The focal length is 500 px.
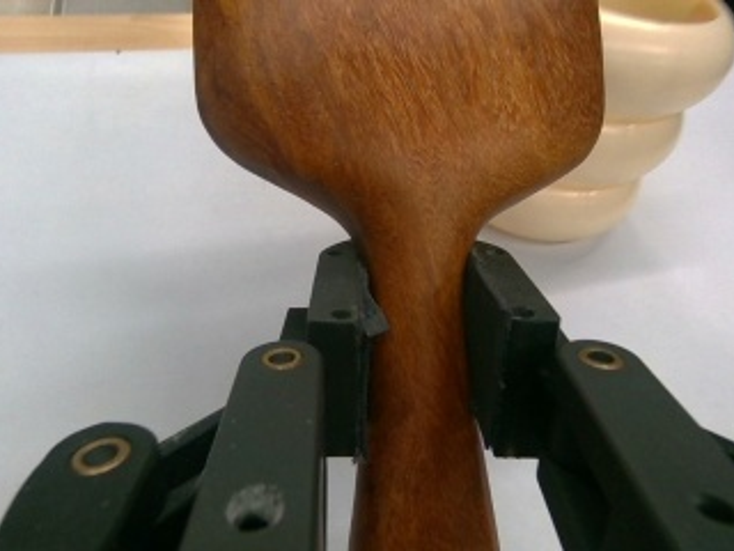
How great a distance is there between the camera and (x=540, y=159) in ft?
0.284

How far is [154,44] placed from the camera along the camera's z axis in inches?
13.38

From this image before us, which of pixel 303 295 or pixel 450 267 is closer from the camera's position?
pixel 450 267

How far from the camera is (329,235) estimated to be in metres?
0.222

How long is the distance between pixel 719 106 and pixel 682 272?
0.676 feet

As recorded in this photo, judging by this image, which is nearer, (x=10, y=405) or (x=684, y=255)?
(x=10, y=405)

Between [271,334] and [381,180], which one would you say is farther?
[271,334]

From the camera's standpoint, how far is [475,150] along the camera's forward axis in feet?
0.271

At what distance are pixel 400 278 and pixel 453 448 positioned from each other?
0.028 m

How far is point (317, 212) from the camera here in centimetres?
23.1

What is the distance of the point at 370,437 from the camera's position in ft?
0.267

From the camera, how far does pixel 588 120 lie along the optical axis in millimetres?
89

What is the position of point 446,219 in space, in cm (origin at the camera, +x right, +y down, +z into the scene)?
(1.3, -0.9, 8.2)

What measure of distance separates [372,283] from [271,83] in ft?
0.121

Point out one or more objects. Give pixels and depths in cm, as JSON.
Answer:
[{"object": "hairbrush", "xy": [402, 138], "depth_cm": 8.1}]

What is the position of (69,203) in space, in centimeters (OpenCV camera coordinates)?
(-12.9, -3.1, 21.3)

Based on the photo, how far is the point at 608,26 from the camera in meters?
0.165

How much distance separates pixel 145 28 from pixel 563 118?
1.194 ft
